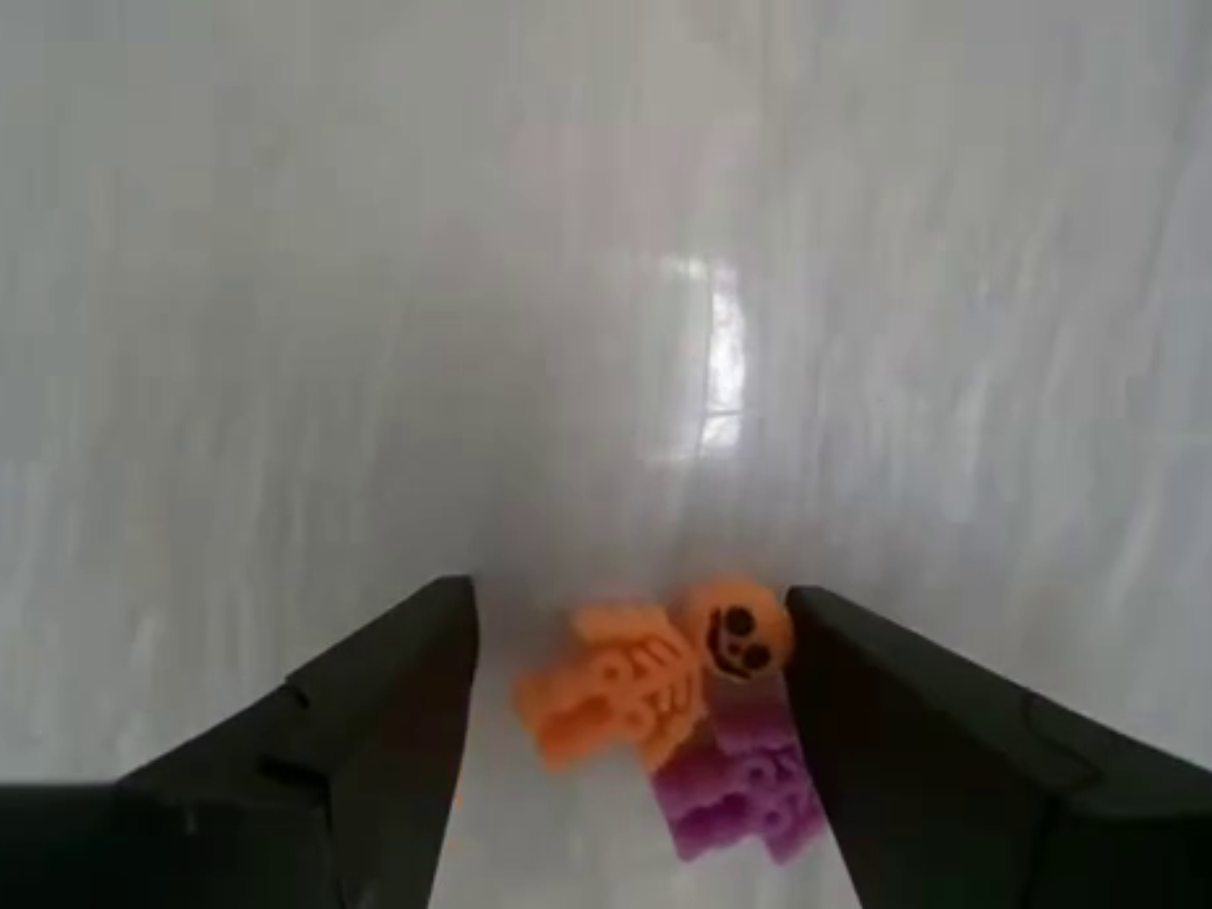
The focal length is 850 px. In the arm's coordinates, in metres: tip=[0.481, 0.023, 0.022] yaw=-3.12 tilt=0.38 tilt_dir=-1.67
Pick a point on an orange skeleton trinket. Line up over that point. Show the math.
Orange skeleton trinket: at (641, 685)
Where the gripper would land: (630, 618)
Error right in the picture ≈ 0.001 m
Error up in the picture ≈ -0.006 m
Picture right, in the arm's axes = (cos(yaw), sin(yaw)) = (cos(-3.12), sin(-3.12)) = (-1.000, -0.022)
Picture up, in the arm's axes = (-sin(yaw), cos(yaw)) = (0.022, -1.000)
Move = error right · picture right + error up · picture up = 0.001 · (-1.000, -0.022) + (-0.006) · (0.022, -1.000) = (-0.001, 0.006) m
Target = tip + move = (0.481, 0.023) + (-0.001, 0.006) = (0.480, 0.029) m
Length of the move = √((-0.001)² + 0.006²) = 0.006 m
Lined up already (within 0.02 m)? 0.006 < 0.02, so yes
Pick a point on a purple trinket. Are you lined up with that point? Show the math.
Purple trinket: at (737, 790)
Where the gripper would land: (630, 618)
Error right in the picture ≈ 0.014 m
Error up in the picture ≈ -0.020 m
Picture right, in the arm's axes = (cos(yaw), sin(yaw)) = (cos(-3.12), sin(-3.12)) = (-1.000, -0.022)
Picture up, in the arm's axes = (-sin(yaw), cos(yaw)) = (0.022, -1.000)
Move = error right · picture right + error up · picture up = 0.014 · (-1.000, -0.022) + (-0.020) · (0.022, -1.000) = (-0.014, 0.020) m
Target = tip + move = (0.481, 0.023) + (-0.014, 0.020) = (0.467, 0.043) m
Length of the move = √((-0.014)² + 0.020²) = 0.024 m
Lined up (within 0.02 m)? 0.024 ≥ 0.02, so no
